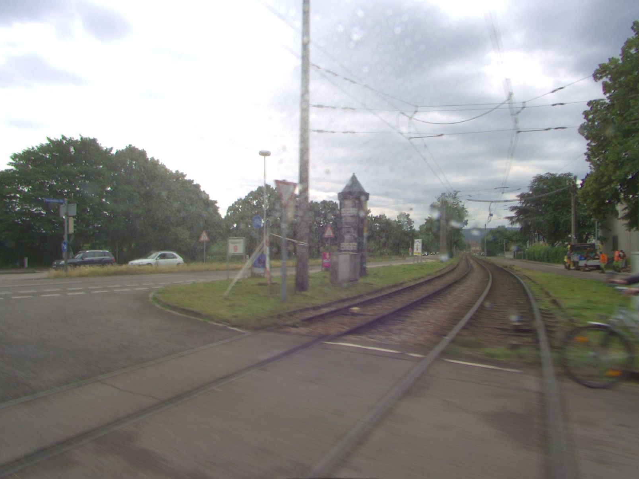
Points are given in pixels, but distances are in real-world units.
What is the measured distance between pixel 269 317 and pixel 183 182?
49119 mm

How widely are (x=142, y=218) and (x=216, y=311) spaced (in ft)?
141

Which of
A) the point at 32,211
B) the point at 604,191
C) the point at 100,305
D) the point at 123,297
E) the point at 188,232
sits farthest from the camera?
the point at 188,232

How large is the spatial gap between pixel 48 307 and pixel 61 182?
124 feet

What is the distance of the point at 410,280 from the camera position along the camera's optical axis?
69.9ft

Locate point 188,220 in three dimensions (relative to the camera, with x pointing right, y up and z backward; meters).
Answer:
(-17.29, 2.32, -52.53)

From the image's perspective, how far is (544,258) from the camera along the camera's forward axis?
58.0 metres

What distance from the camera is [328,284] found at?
15.9 m

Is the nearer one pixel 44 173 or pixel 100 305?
pixel 100 305

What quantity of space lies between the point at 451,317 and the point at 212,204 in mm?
48913

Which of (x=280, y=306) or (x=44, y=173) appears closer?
(x=280, y=306)

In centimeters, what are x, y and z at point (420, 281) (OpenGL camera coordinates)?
(578, -232, -2217)

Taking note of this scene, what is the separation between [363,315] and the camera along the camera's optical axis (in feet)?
35.1

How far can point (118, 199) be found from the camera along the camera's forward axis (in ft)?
147

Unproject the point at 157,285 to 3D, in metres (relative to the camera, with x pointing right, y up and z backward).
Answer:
(-6.29, -1.73, -15.43)

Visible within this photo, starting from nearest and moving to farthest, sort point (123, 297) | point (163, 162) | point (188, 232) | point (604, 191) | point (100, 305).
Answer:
point (100, 305), point (123, 297), point (604, 191), point (188, 232), point (163, 162)

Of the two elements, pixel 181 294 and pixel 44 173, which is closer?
pixel 181 294

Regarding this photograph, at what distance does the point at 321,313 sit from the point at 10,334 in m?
6.25

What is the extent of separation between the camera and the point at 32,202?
1537 inches

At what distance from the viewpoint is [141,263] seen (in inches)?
1019

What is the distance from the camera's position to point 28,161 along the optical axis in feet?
137

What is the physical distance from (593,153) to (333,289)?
37049 mm

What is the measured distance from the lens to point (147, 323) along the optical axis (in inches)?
315
